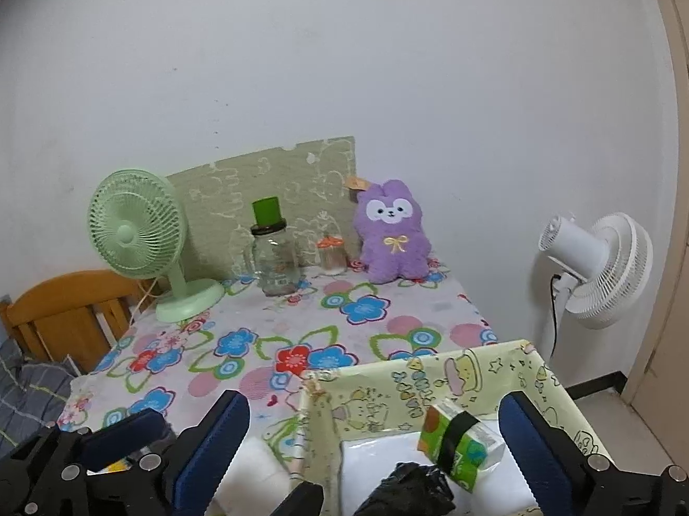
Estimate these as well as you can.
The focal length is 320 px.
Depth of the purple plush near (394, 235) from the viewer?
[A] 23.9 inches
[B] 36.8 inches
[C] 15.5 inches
A
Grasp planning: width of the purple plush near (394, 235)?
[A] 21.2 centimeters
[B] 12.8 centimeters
B
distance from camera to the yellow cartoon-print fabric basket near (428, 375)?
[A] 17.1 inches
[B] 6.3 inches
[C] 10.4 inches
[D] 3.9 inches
C
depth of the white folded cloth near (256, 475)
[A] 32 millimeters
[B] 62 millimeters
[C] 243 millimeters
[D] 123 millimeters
C
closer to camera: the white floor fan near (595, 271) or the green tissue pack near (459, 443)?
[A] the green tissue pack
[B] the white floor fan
A
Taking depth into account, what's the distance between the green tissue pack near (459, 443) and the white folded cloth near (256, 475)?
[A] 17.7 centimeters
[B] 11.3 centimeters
A
